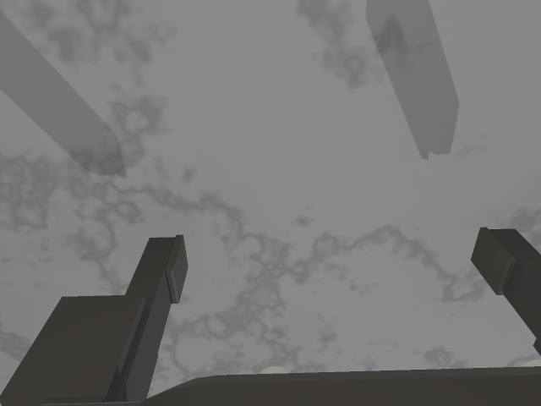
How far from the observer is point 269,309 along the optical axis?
0.445 feet

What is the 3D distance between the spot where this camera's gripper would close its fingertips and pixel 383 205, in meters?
0.022

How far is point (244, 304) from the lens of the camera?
134 millimetres

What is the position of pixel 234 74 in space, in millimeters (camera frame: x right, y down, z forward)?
(-9, -32, 97)

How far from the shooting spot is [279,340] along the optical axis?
14.3 centimetres

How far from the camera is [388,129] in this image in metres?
0.106

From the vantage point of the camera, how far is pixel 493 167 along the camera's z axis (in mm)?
112

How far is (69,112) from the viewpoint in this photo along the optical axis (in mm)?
101

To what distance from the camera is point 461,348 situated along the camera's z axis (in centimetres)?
14.9

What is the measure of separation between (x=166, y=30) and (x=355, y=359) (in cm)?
12.9

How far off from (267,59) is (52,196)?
0.072 meters

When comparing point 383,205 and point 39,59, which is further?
point 383,205

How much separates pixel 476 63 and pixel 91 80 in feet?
0.314

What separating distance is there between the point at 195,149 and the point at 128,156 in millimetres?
19

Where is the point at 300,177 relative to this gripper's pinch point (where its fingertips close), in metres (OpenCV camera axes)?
(-0.008, -0.020, 0.002)

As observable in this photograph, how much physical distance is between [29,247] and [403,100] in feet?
0.384

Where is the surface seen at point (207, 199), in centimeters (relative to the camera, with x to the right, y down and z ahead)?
(-1.8, -0.1, 11.4)

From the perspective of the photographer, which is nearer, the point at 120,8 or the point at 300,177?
the point at 120,8

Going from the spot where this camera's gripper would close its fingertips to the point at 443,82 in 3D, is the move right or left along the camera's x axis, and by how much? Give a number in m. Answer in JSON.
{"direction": "right", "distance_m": 0.027}

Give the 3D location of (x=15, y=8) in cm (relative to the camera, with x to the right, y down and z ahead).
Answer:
(-5.8, -4.4, 8.9)

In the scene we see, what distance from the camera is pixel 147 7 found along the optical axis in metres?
0.090

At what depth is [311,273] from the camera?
129mm

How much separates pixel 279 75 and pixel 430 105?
0.133 ft
